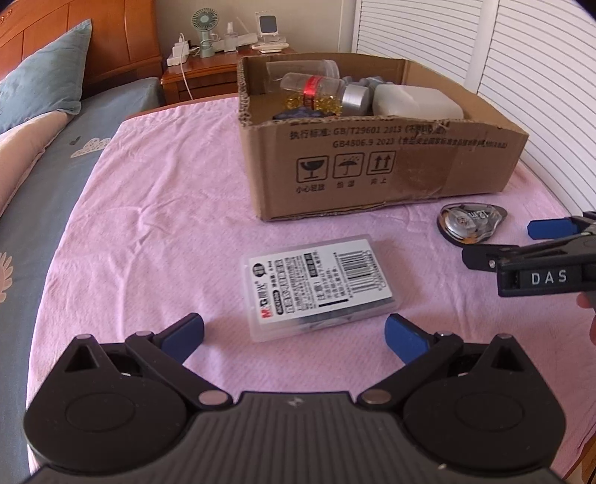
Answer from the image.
### What depth would a depth sensor at the camera report for the surface at (182, 248)?
7.3 inches

### The pink cloth at pixel (155, 208): more than 3.5 inches from the lens or not? Reply YES or NO.
YES

### Along the viewing direction, how far away is the surface at (246, 286)?
6.6 inches

### Please verify whether the lens is less than 3 inches from the surface at (95, 269). Reply YES or NO.
NO

### Find the distance between the surface at (249, 43) and the surface at (336, 96).
36.6 inches

### Q: distance between the pink cloth at pixel (155, 208) and the surface at (116, 134)?
8.3 inches

### What's the distance to the surface at (249, 43) from the camera position?
33.9 inches

